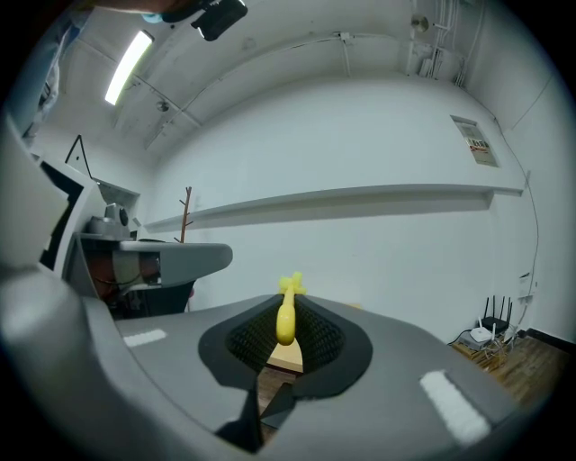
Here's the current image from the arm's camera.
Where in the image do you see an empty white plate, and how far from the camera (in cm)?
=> I can't see the empty white plate here.
From the camera, how far is the point at <179, 176> in cm?
=> approx. 159.0 cm
Find the wall ledge. Give the pixel, then the depth in cm.
=> <359, 193>, 83.9 cm
Could you tell me how far apart the point at <253, 183> and the point at <300, 249> really are in cm?
=> approx. 63.4 cm
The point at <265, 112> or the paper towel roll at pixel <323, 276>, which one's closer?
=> This photo doesn't show any paper towel roll.
